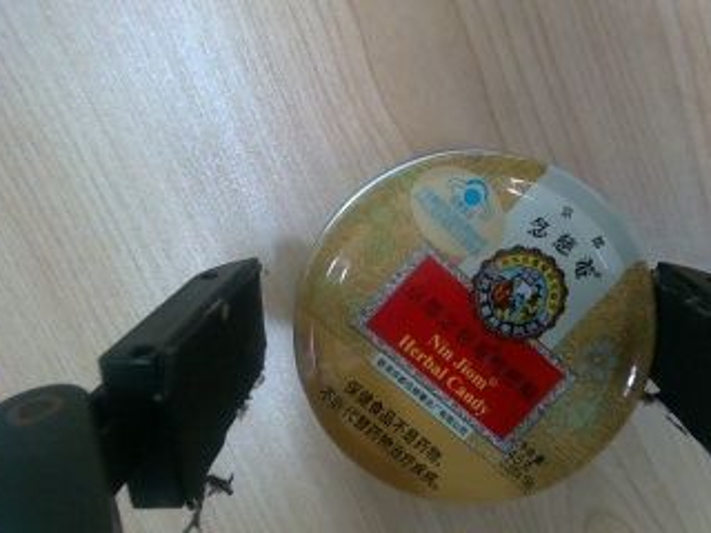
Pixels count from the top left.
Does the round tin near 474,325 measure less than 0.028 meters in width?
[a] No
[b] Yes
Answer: a
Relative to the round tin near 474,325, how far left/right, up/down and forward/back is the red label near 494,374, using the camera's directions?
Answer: Right: 0.004 meters, down: 0.010 meters and forward: 0.001 meters
